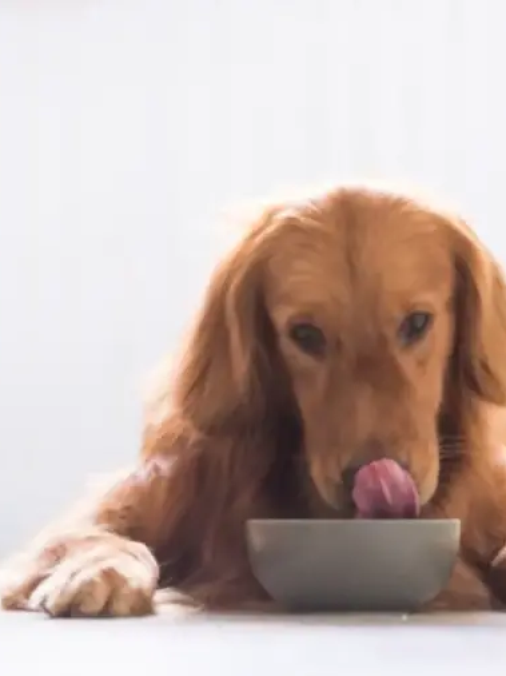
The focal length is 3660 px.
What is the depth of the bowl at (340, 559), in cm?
263.1
